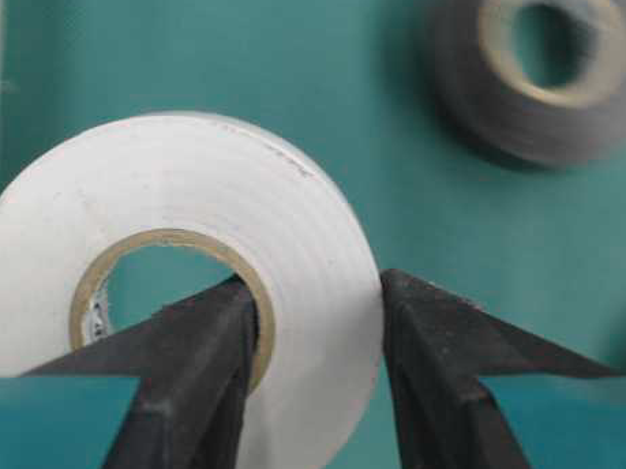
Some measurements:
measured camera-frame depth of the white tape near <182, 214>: 129 millimetres
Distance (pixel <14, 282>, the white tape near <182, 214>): 28 millimetres
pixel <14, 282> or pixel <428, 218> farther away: pixel <428, 218>
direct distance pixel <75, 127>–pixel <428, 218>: 104 millimetres
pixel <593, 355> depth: 256 millimetres
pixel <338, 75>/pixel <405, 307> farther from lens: pixel <338, 75>
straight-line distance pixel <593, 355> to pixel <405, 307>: 155 millimetres
